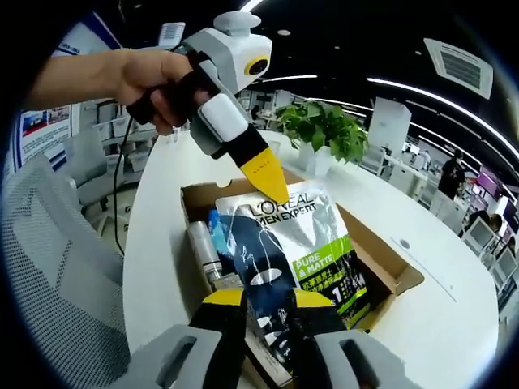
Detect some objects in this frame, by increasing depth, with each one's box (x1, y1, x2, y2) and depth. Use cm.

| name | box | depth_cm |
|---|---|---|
| white cylindrical bottle | [187, 221, 222, 283] | 21.3 |
| cardboard box | [181, 170, 424, 388] | 23.9 |
| blue packet | [208, 209, 235, 276] | 27.9 |
| green potted plant | [276, 101, 367, 176] | 50.4 |
| gray mesh chair | [360, 146, 385, 176] | 271.6 |

